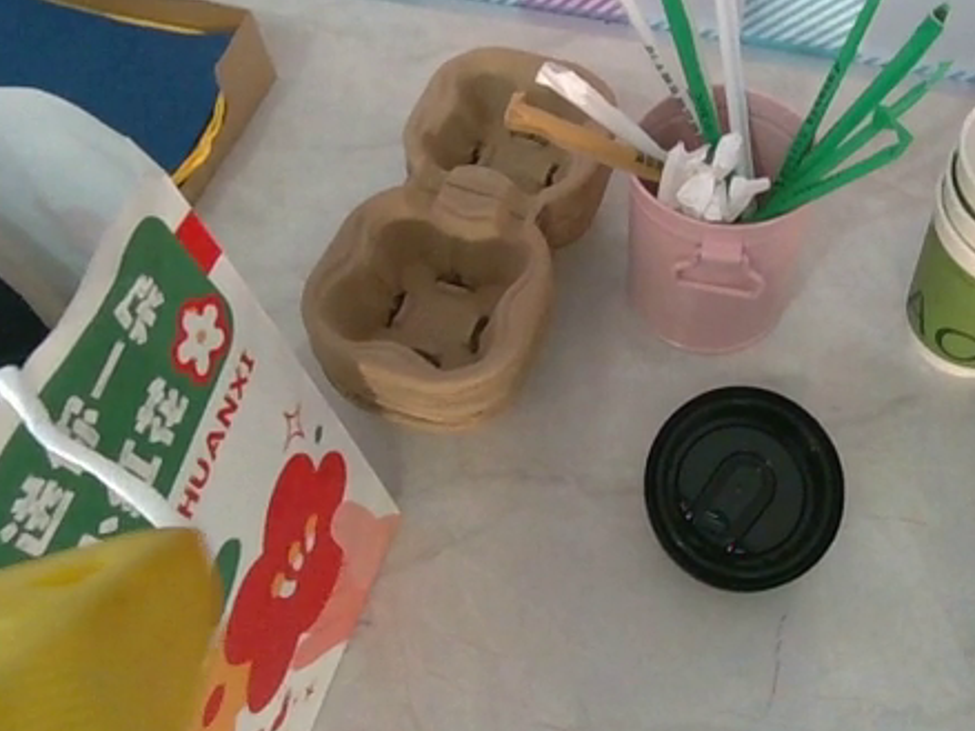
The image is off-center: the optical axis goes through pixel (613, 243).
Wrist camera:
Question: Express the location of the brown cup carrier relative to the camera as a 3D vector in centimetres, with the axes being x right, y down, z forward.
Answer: -9.5, 2.7, 45.0

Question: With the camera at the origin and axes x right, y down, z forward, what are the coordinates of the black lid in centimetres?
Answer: 6.2, 11.9, 40.8

